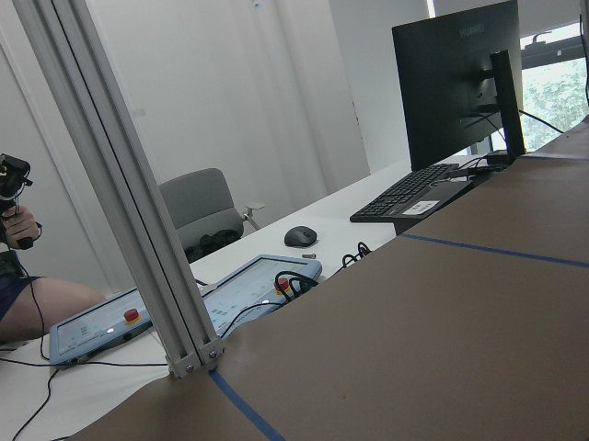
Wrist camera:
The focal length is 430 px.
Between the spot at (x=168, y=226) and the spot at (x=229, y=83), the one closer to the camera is the spot at (x=168, y=226).
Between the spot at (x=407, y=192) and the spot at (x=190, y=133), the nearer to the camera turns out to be the spot at (x=407, y=192).
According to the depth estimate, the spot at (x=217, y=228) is 7 ft from the camera.
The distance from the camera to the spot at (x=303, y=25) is 7 ft.
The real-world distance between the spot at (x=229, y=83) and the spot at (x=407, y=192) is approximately 6 ft.
